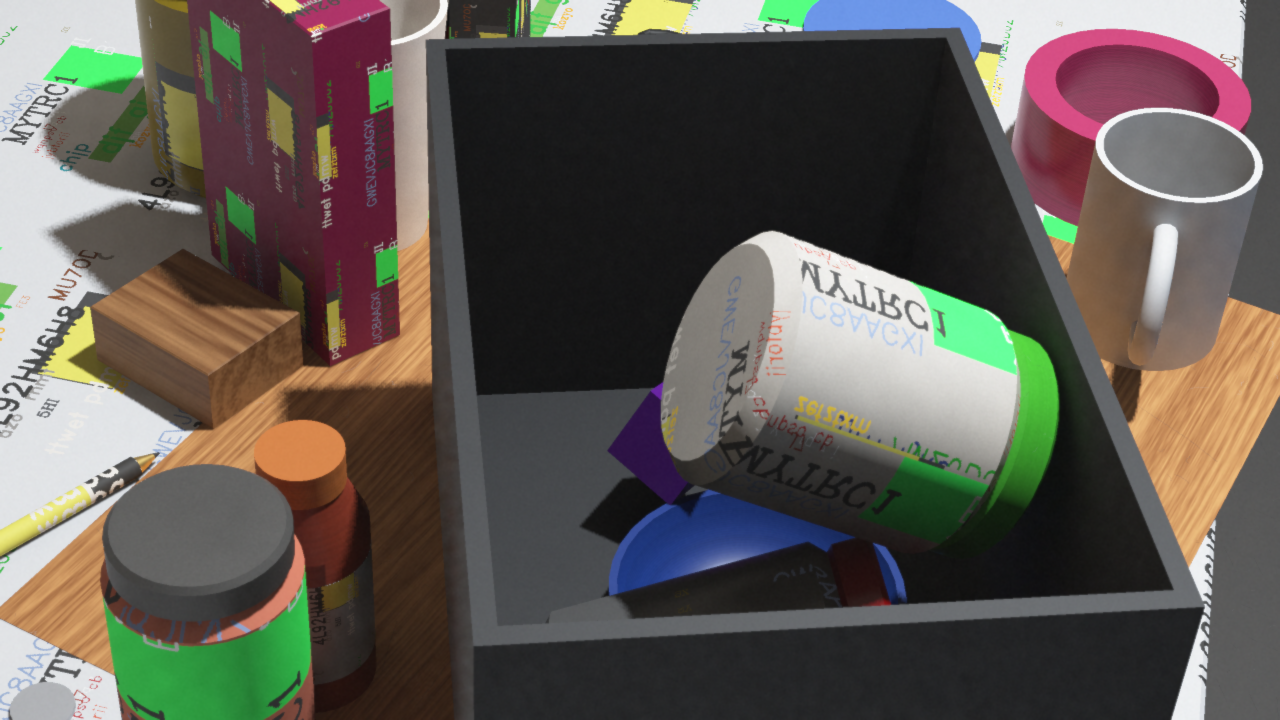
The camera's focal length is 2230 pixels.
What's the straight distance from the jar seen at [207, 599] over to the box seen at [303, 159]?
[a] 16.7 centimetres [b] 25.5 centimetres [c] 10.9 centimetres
[b]
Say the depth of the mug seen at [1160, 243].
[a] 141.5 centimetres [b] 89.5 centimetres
[b]
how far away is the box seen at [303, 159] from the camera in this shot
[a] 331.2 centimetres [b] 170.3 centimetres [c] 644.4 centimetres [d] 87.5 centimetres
[d]
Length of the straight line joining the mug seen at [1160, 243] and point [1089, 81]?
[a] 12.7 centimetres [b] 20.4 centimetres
[b]
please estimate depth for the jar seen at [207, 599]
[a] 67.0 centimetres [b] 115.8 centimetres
[a]
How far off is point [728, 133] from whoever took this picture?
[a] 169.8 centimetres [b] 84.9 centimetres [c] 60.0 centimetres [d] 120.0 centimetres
[b]
